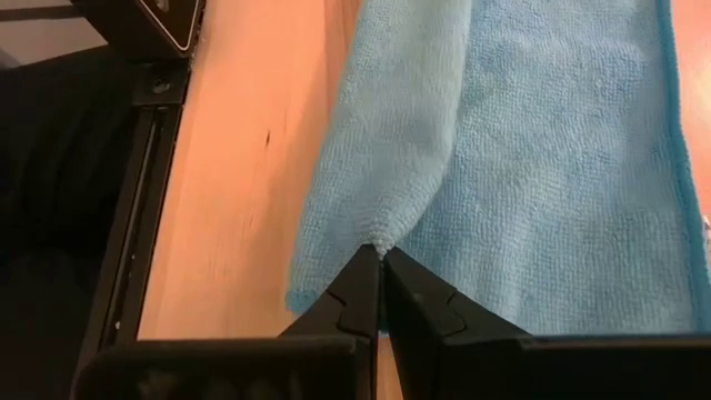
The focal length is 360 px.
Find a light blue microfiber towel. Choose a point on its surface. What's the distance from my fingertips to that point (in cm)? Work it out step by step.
Where the fingertips would meet: pixel (389, 260), depth ≈ 10.9 cm
Light blue microfiber towel: pixel (504, 161), depth ≈ 14.1 cm
Forward = object depth − fingertip depth = 14.1 − 10.9 = 3.2 cm
Right of the fingertips ≈ 4.8 cm
Down from the fingertips ≈ -3.3 cm
Straight-line distance = √(forward² + right² + down²) = √(3.2² + 4.8² + (-3.3)²) = 6.6 cm
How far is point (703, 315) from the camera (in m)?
0.11
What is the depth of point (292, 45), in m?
0.18
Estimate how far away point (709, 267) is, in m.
0.12
